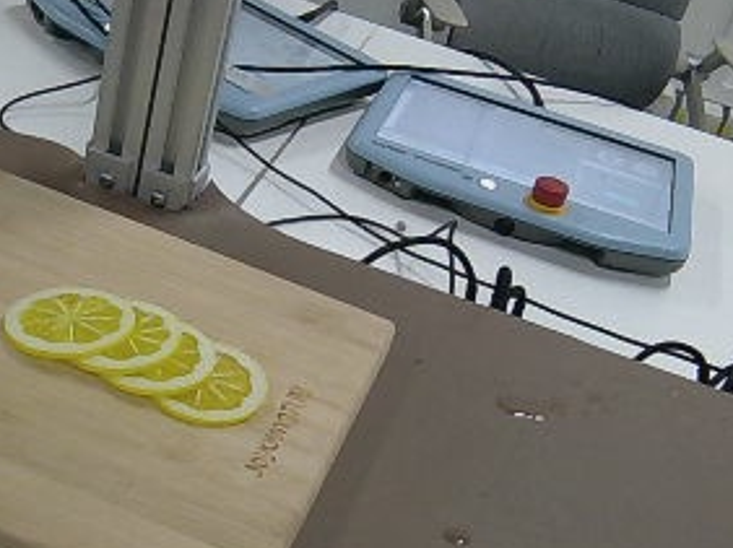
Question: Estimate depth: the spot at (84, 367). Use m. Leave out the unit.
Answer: 0.525

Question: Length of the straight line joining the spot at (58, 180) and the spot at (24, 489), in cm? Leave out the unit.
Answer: 26.2

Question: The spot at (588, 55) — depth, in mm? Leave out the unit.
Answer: 2071

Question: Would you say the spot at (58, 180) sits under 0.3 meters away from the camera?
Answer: no

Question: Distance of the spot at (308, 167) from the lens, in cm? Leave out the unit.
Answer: 102.2

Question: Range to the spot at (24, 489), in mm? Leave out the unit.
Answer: 460

